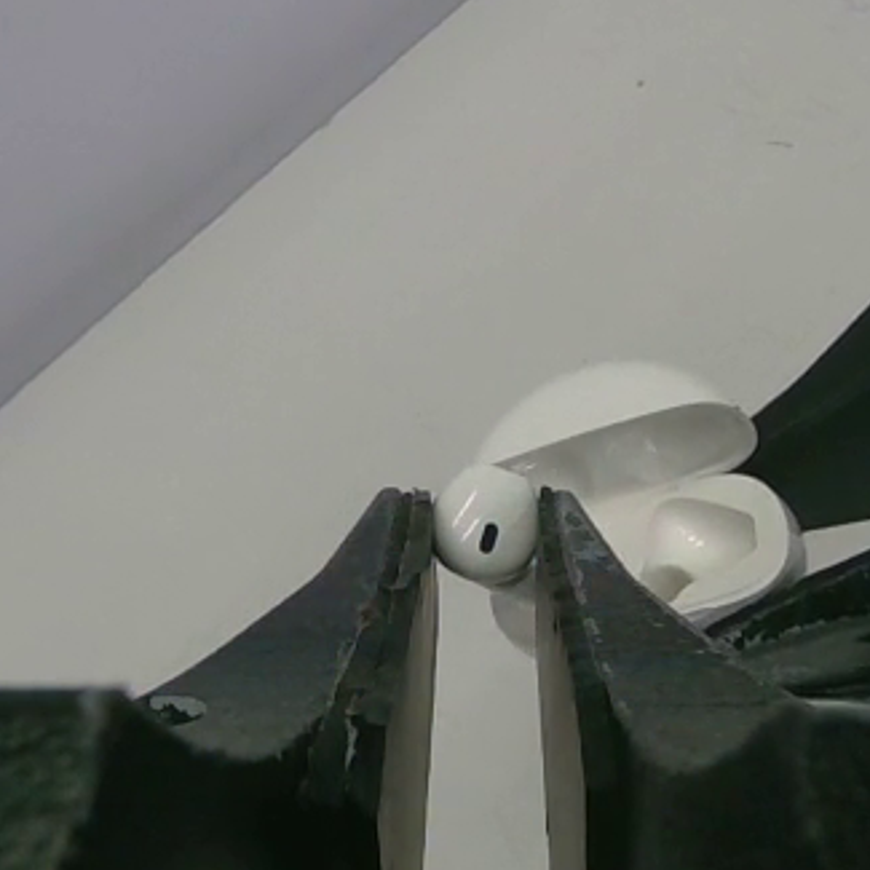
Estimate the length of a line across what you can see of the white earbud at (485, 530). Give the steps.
Actual span: about 1.6 cm
Endpoints: (485, 464), (485, 584)
Span in the image = 584 - 464 = 120 px
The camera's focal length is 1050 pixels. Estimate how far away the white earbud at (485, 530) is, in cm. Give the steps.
Depth = focal length * actual span / span in the image = 1050 * 1.6 / 120 = 14.0 cm
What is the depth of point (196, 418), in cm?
55.8
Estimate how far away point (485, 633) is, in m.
0.416
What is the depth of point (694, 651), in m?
0.089
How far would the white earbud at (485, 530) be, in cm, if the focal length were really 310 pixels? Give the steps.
Depth = focal length * actual span / span in the image = 310 * 1.6 / 120 = 4.1 cm
